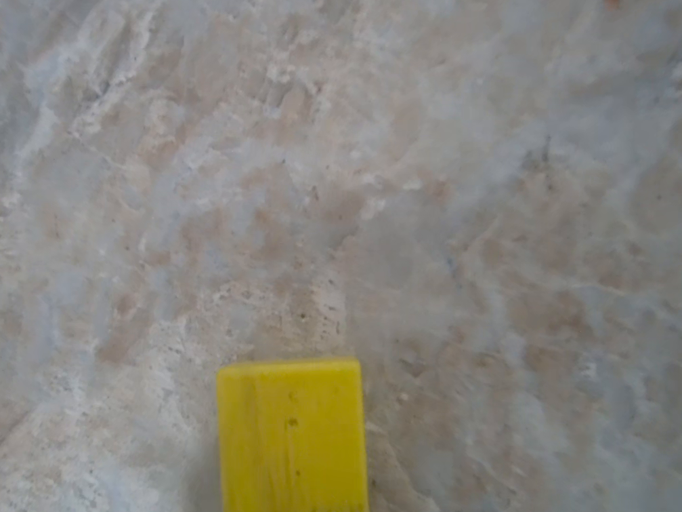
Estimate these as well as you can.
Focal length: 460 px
- camera to the spot at (302, 17) distance pls
Use metres.
- 0.114 meters
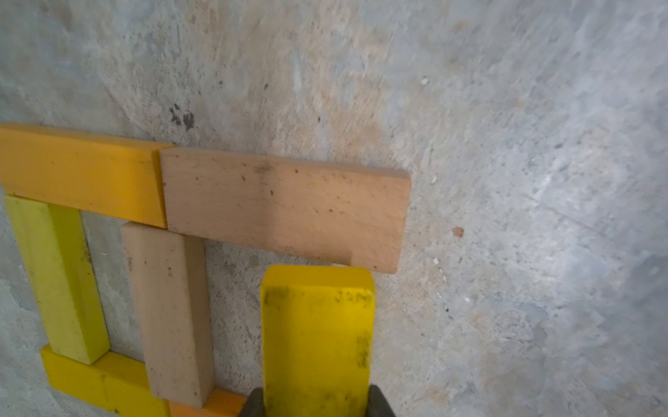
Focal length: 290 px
- camera to the spot at (390, 159) distance pls
Use metres.
- 0.101 meters
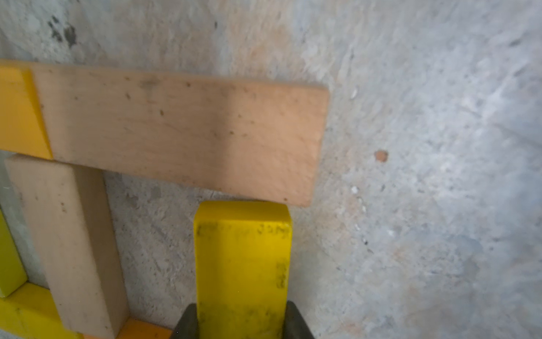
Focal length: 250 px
- camera to the spot at (234, 165) distance pls
Use metres.
- 0.071 meters
